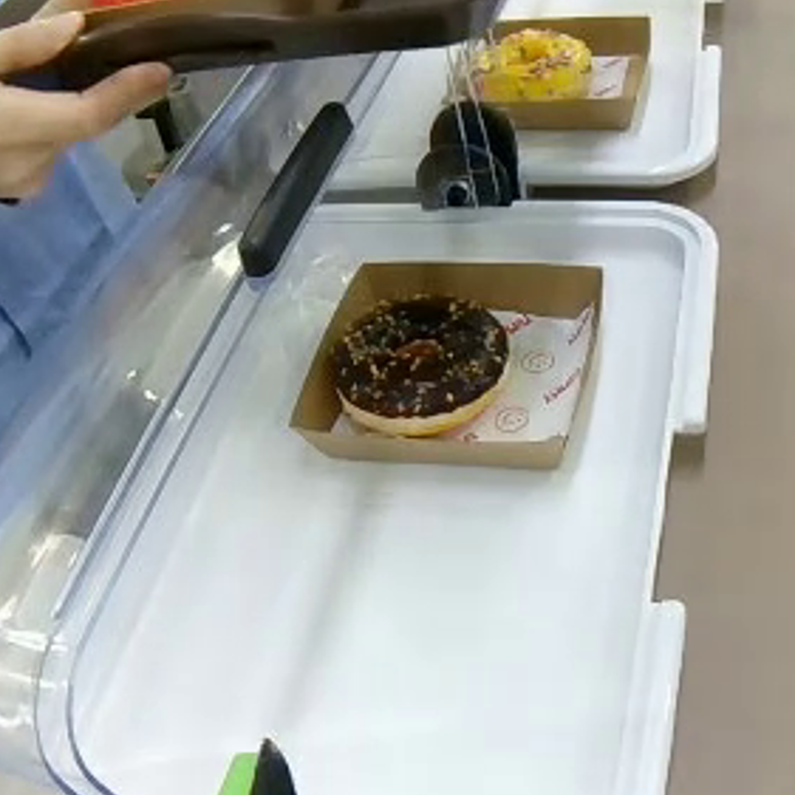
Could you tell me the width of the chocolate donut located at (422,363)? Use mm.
91 millimeters
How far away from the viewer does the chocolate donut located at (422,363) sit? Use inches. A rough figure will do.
21 inches
